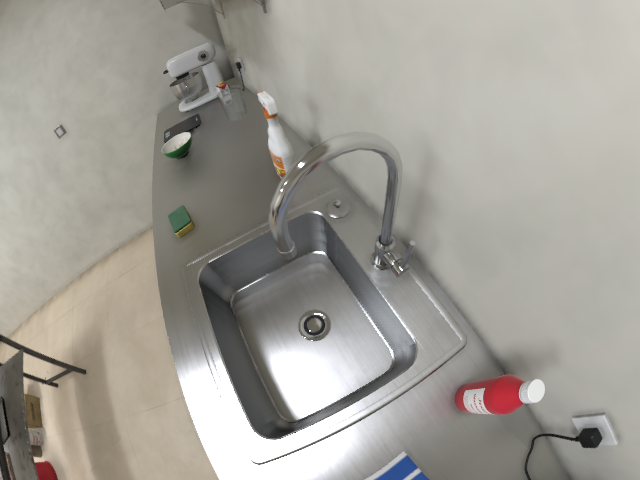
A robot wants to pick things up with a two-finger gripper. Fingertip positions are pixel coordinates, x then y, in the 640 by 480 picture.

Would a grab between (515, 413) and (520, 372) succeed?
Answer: Yes

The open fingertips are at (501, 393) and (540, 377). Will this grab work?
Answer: Yes

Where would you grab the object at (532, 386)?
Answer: [[517, 418], [522, 367]]

